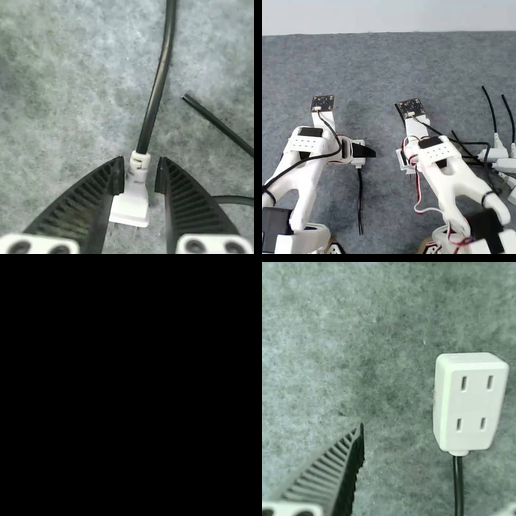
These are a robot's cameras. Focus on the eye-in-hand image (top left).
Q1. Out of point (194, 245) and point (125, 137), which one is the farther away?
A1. point (125, 137)

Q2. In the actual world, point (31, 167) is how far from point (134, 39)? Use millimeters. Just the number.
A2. 95

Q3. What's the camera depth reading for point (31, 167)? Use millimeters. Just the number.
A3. 147

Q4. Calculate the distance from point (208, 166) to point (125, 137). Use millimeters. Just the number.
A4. 50

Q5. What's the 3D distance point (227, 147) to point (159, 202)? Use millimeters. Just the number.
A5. 49

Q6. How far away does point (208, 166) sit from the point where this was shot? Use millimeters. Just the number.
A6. 133

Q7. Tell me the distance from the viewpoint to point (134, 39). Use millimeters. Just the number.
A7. 125

